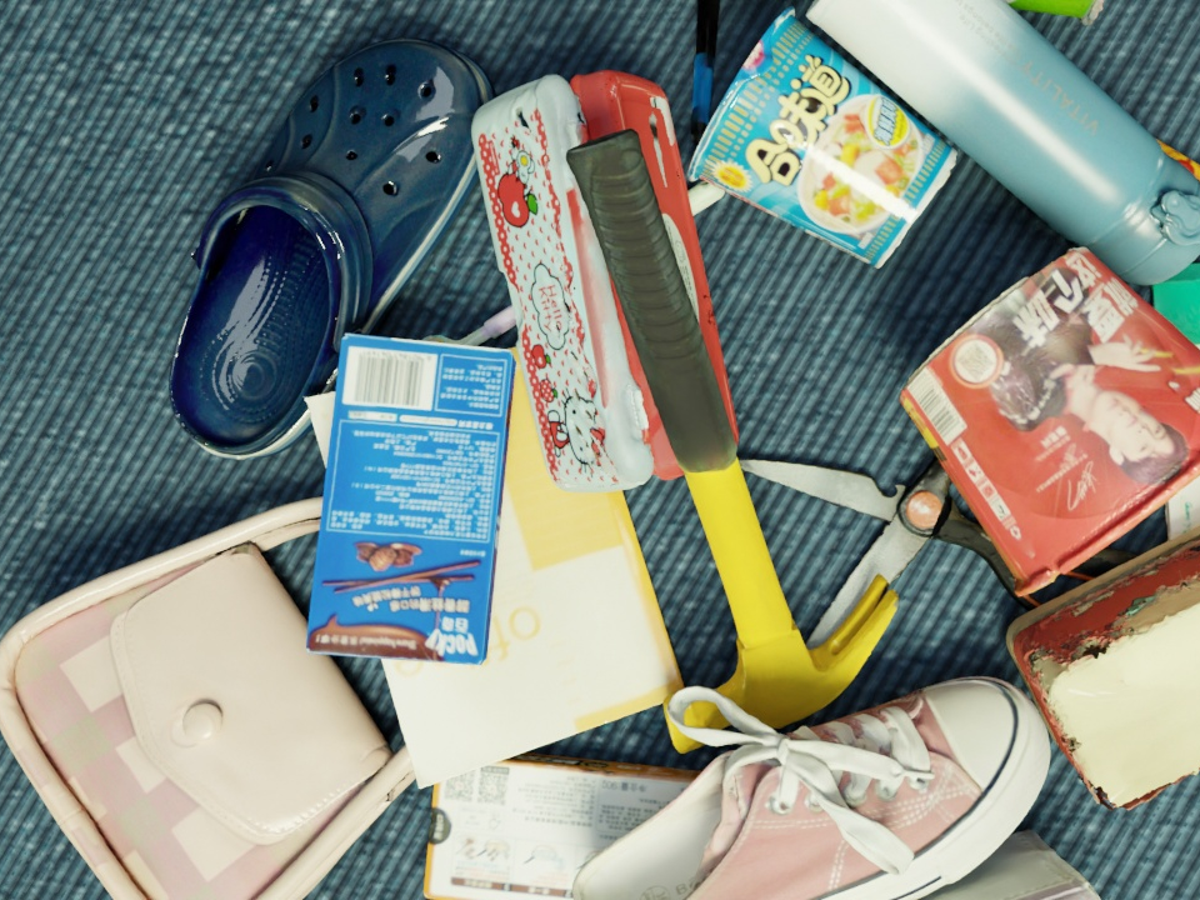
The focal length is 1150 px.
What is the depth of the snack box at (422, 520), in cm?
56.8
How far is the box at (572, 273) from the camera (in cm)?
57.9
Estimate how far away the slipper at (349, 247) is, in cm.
60.0
